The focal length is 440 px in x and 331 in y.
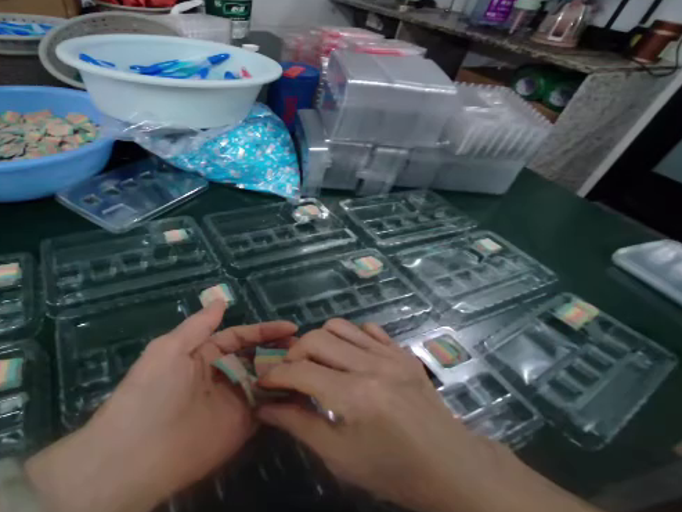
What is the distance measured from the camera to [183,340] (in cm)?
24.9

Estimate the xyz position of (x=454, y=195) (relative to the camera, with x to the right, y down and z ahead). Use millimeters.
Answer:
(164, -121, 649)

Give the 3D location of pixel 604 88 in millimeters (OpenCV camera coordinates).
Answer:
(850, -720, 1367)

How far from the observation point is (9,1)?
801 mm

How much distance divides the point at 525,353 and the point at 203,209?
0.366 meters

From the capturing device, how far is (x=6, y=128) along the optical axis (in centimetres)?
50.9

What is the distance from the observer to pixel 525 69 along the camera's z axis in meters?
1.581

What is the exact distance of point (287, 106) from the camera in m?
0.646

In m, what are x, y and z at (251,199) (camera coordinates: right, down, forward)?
(-0.115, -0.097, 0.548)

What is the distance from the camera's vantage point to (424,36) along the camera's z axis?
1588mm

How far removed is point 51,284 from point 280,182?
0.295 metres

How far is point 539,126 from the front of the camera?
0.514 metres

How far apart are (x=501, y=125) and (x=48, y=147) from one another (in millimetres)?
568

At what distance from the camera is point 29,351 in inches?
13.60

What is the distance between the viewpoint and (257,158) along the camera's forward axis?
0.534 meters
